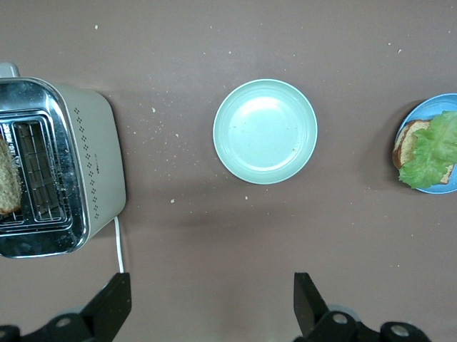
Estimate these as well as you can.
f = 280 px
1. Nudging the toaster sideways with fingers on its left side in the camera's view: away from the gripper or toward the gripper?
toward the gripper
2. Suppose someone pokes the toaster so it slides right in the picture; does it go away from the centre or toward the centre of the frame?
toward the centre
